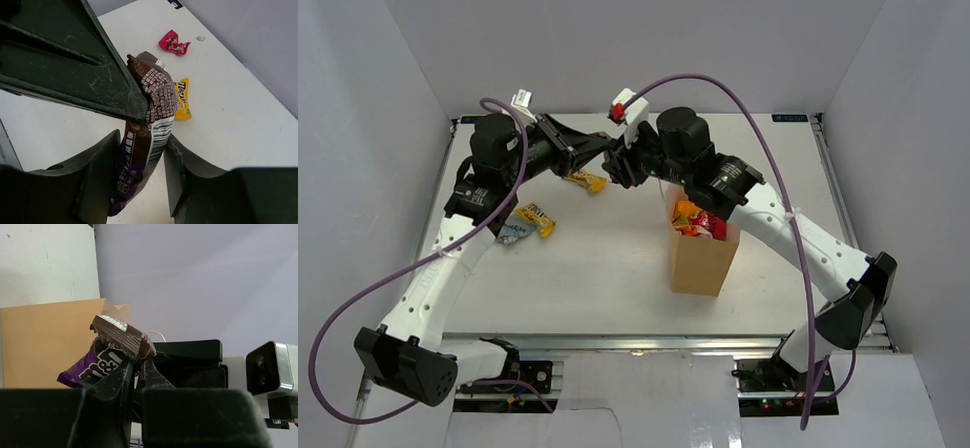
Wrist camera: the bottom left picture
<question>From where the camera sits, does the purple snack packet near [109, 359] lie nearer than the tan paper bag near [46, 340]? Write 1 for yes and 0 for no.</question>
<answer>1</answer>
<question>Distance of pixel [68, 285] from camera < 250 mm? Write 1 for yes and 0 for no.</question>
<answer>0</answer>
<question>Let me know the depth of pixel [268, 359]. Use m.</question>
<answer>0.153 m.</answer>
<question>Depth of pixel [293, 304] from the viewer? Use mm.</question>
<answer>644 mm.</answer>
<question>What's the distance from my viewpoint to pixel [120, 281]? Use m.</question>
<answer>0.833 m.</answer>
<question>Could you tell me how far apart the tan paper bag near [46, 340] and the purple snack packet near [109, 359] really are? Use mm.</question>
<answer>268 mm.</answer>
